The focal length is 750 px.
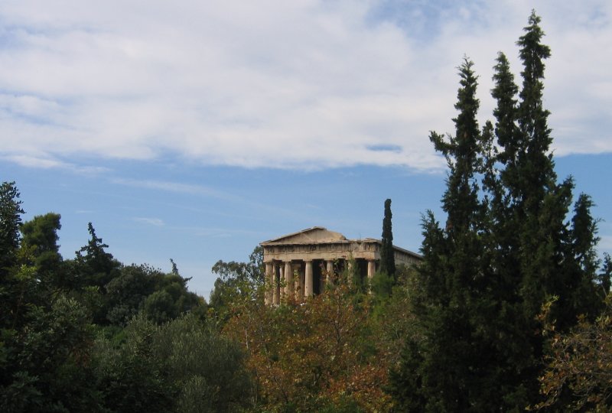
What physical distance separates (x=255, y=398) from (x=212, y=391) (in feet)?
8.32

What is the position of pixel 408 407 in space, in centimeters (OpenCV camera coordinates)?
(224, 440, 1638)

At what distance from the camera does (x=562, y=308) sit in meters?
15.2

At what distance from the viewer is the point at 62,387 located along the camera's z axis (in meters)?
12.2

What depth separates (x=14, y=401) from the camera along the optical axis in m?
10.8

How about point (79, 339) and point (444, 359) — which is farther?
point (444, 359)

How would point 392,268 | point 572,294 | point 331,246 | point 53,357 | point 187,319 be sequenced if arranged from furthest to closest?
point 331,246 → point 392,268 → point 187,319 → point 572,294 → point 53,357

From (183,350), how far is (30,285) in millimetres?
9458

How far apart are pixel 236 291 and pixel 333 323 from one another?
5.15 m

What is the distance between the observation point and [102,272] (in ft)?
174

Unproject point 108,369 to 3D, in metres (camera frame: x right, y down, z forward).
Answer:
(-3.66, 3.01, 13.81)

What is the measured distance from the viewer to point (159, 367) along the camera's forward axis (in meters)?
15.5

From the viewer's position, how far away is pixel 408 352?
1678cm

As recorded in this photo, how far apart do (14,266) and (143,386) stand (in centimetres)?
328

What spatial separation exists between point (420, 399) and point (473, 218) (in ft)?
13.9

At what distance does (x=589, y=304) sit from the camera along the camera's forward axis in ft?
48.4

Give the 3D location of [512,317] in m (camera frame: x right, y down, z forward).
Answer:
(4.19, 2.24, 15.13)

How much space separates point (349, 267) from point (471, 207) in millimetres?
21829

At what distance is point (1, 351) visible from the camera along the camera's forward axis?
433 inches

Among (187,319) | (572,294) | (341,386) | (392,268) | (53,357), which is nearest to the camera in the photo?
(53,357)

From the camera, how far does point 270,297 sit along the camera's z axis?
3388 centimetres

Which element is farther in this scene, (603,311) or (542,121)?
(542,121)

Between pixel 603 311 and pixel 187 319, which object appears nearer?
pixel 603 311
